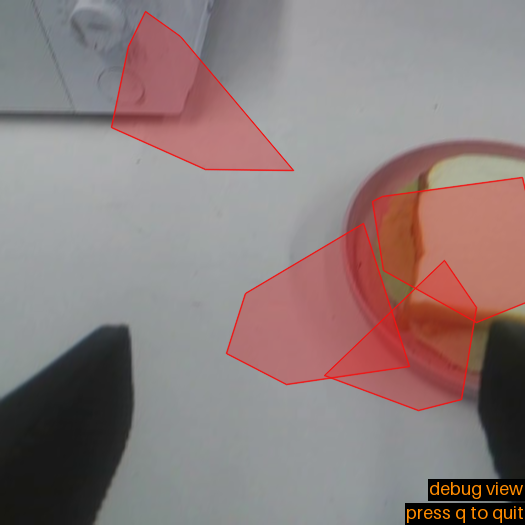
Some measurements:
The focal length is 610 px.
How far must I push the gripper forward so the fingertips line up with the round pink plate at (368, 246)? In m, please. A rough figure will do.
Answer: Around 0.29 m to go.
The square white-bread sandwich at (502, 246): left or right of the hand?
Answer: Right!
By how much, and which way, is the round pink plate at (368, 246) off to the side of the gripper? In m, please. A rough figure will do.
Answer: 0.05 m right, roughly.
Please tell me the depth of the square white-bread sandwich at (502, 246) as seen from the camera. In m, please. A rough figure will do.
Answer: The camera is 0.38 m from the square white-bread sandwich at (502, 246).
